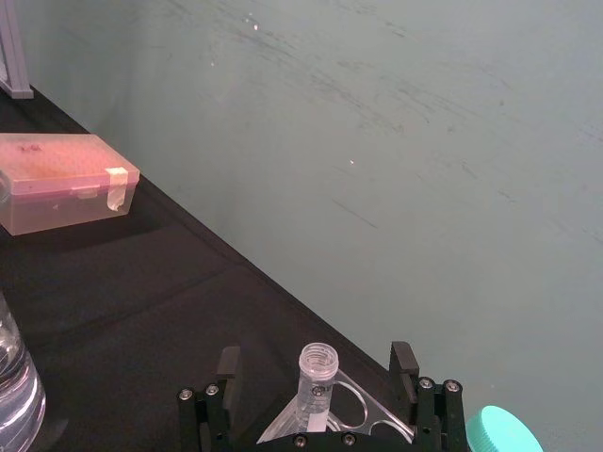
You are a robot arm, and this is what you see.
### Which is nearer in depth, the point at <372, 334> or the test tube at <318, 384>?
test tube at <318, 384>

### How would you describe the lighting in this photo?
Dim and fairly even

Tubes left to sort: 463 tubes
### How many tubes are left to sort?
463 tubes

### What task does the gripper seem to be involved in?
Handling a small clear tube

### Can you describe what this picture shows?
A black gripper is positioned around a small clear open tube in a clear rack on a dark surface, with a pinkish translucent box, part of a clear container and a turquoise cap nearby, beside a grey-green wall.

